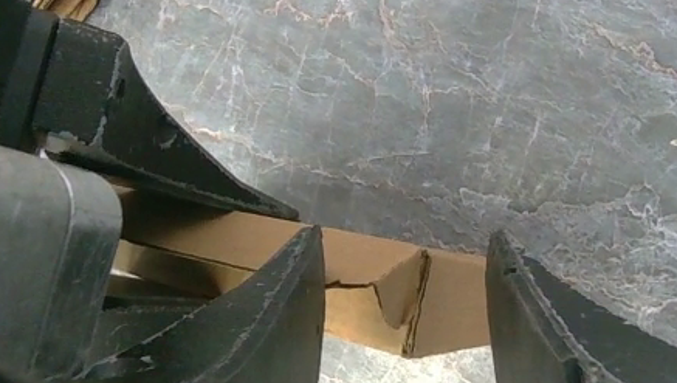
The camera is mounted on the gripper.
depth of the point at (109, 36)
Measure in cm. Roughly 12.7 cm.
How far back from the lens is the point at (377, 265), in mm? Roughly 156 mm.
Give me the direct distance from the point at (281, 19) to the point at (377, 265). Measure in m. Roughly 0.181 m.
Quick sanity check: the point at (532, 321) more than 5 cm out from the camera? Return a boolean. True
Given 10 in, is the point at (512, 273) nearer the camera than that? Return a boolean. True
